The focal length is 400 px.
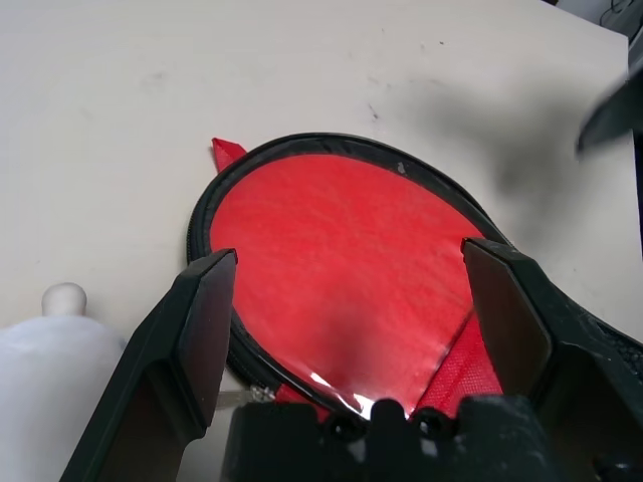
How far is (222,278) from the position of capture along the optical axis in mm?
112

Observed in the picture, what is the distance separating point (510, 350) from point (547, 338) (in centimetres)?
1.6

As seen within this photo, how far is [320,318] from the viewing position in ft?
0.629

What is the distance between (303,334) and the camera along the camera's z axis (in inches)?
7.27

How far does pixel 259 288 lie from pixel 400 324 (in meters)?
0.073

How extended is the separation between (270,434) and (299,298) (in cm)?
13.5

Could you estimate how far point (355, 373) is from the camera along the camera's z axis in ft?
0.592

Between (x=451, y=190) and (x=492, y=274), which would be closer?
(x=492, y=274)

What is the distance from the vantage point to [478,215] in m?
0.254

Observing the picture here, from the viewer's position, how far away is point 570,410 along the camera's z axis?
76 mm

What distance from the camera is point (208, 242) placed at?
197mm

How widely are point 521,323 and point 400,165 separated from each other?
0.622 feet

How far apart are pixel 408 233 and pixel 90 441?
0.198 meters

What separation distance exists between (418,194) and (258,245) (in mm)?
113

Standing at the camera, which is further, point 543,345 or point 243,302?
point 243,302

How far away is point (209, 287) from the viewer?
101mm

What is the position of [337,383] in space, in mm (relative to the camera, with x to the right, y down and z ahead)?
(7, 62, 175)

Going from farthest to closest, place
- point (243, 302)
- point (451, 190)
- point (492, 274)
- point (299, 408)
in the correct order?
1. point (451, 190)
2. point (243, 302)
3. point (492, 274)
4. point (299, 408)

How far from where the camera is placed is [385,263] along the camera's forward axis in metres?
0.220

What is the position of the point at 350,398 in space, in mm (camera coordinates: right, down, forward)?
(12, 68, 173)

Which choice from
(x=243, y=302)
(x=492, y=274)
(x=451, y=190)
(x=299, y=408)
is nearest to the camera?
(x=299, y=408)

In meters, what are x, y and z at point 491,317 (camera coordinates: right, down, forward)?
(0.045, 0.020, 0.104)

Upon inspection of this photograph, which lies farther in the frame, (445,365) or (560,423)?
(445,365)
